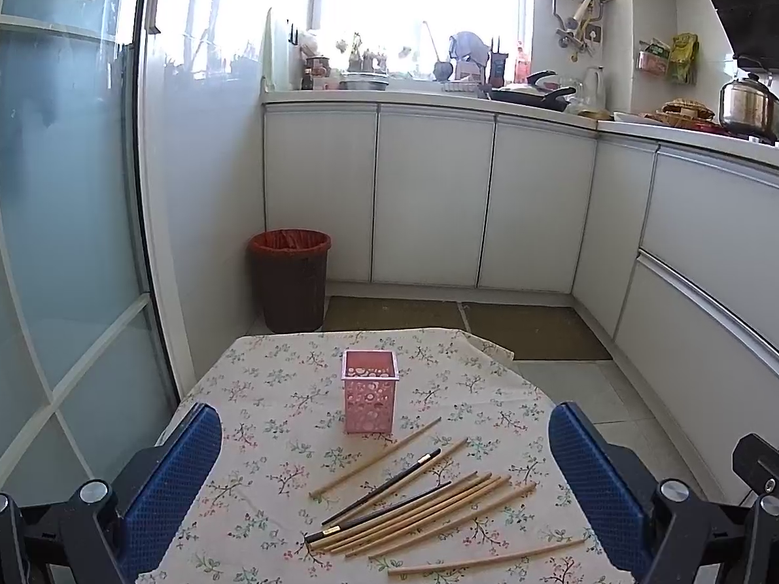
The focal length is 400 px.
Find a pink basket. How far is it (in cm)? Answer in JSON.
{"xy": [375, 409], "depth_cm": 54.5}
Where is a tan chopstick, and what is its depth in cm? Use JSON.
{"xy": [363, 465], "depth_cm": 50.0}
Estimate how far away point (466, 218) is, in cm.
140.0
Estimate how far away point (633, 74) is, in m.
1.322
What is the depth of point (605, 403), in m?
1.018
